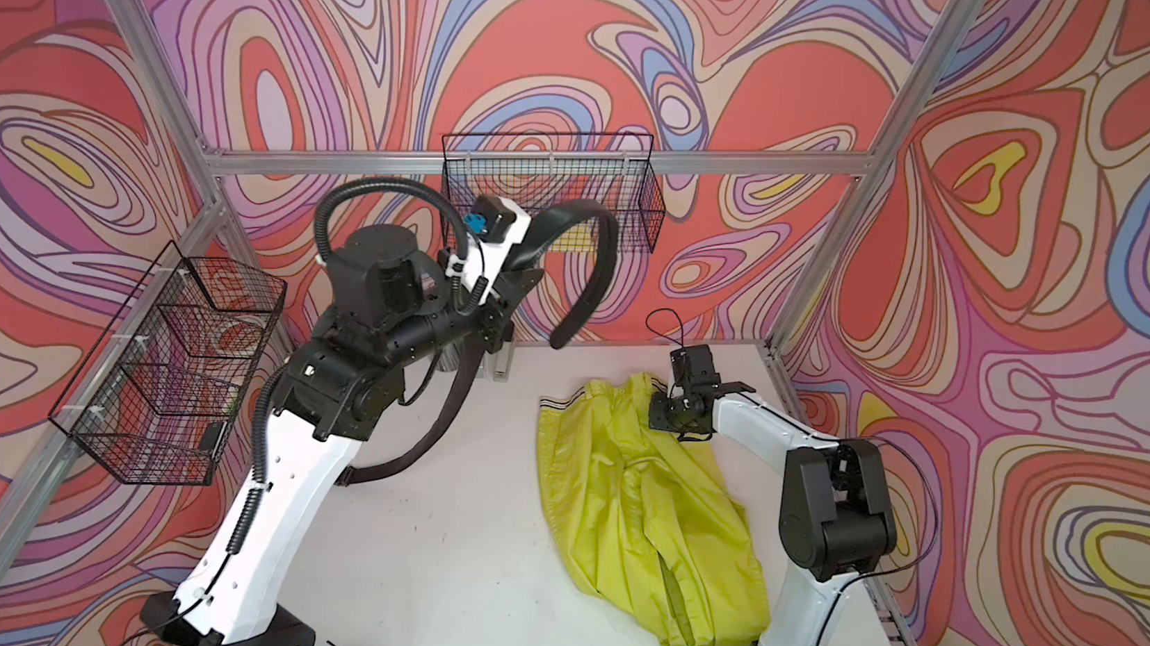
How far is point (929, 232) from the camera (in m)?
0.812
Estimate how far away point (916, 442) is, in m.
0.836
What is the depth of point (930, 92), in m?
0.816
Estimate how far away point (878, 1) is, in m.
0.757
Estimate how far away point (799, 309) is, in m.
1.169
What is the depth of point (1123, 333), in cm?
55.4
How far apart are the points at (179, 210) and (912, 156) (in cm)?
124.2
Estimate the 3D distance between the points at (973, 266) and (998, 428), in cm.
23.3
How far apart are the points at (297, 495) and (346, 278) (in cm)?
17.2
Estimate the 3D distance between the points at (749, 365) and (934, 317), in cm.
43.7
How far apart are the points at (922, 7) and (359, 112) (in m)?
0.886
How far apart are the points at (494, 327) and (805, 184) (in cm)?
83.4
